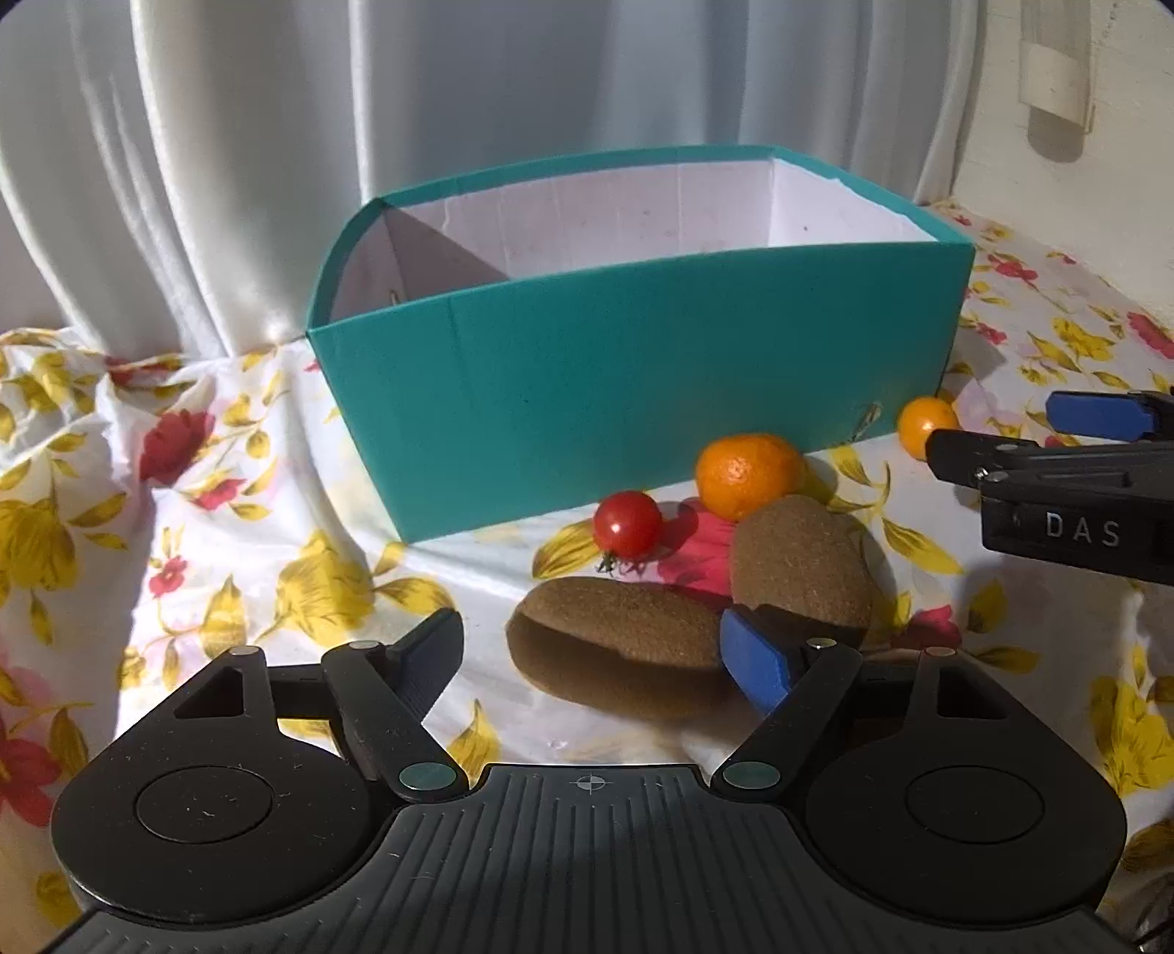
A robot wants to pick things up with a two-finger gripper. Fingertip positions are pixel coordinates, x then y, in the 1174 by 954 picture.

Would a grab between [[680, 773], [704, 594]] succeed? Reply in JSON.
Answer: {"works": true}

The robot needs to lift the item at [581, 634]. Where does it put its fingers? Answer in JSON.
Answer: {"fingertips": [[501, 636], [740, 684]]}

